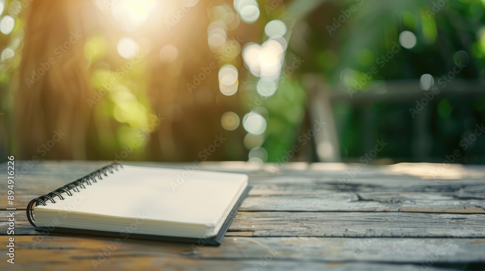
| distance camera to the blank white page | 39.4 centimetres |
